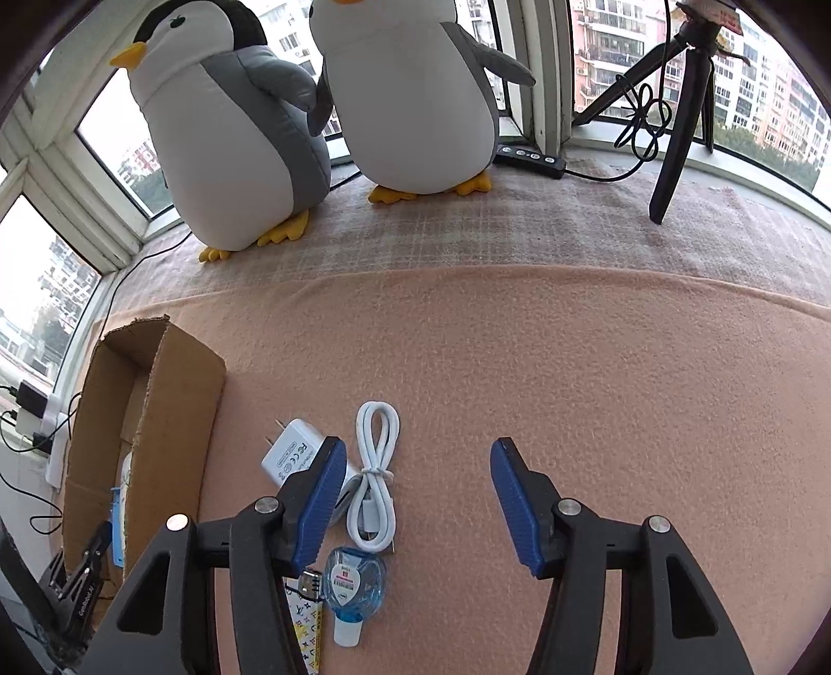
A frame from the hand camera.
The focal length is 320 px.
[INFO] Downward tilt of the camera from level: 57°
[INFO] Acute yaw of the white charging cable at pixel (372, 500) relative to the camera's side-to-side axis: 87°
